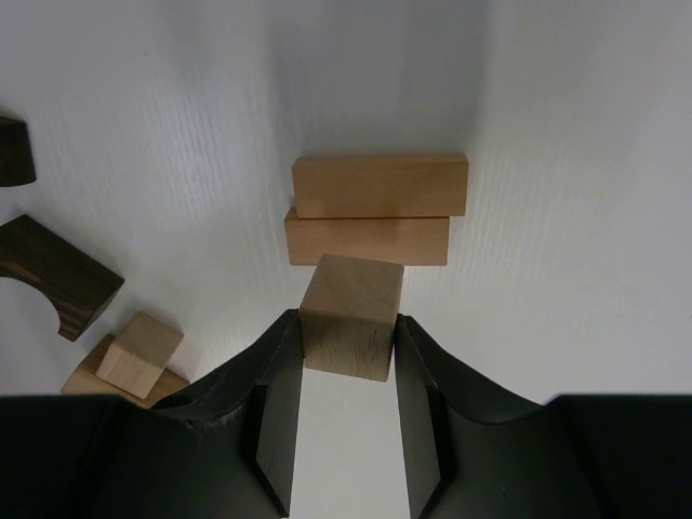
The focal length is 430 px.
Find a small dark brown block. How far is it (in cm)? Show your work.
Location: (17, 172)
Edges: (17, 120), (17, 185)
Apparent span = 185 − 120 = 65 px
Actual span ≈ 3.0 cm
Distance = focal length × actual span ÷ apparent span = 430 × 3.0 ÷ 65 = 19.8 cm
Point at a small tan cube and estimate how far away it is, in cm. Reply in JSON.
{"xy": [349, 307], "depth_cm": 13.7}
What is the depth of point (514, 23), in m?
0.160
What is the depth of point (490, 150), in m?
0.185
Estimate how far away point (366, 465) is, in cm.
30.0
